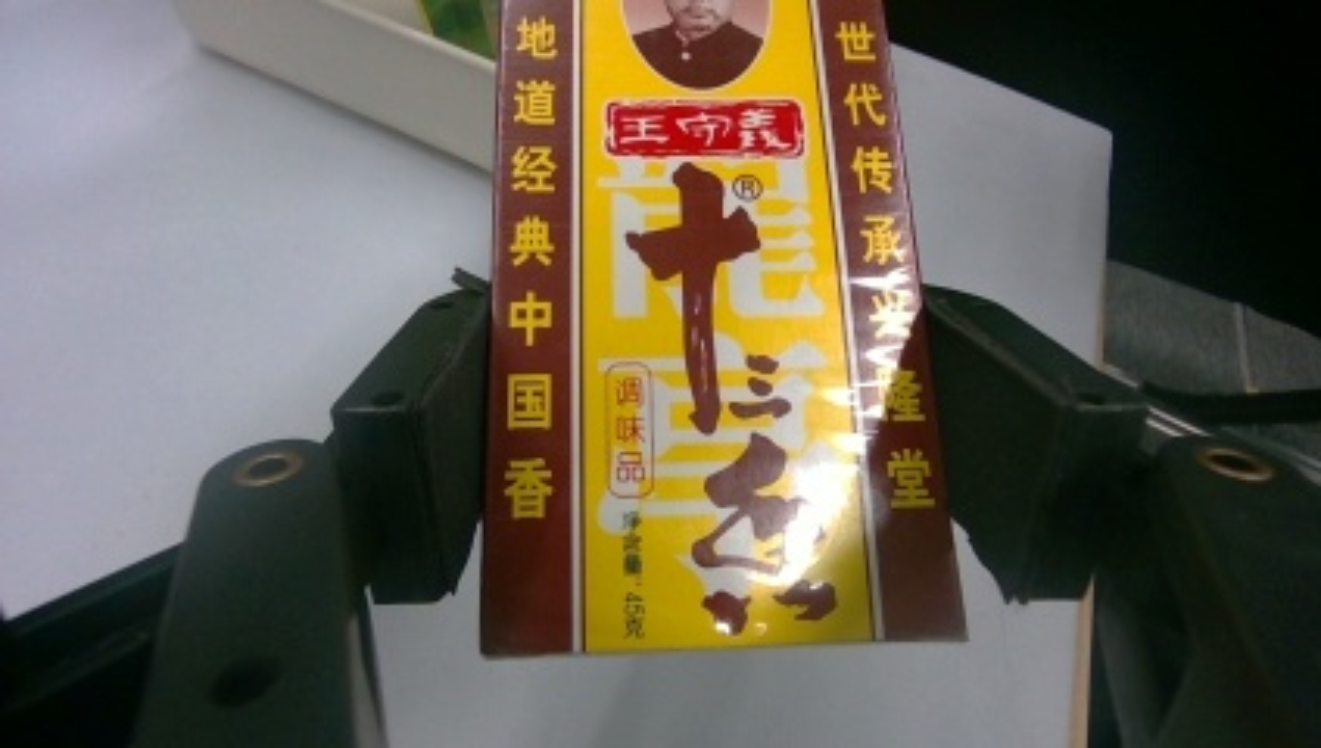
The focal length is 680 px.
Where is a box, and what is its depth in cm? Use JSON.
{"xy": [718, 518], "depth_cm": 7.6}
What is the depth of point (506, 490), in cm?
7.7
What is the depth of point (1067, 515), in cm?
6.4
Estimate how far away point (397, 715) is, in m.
0.142
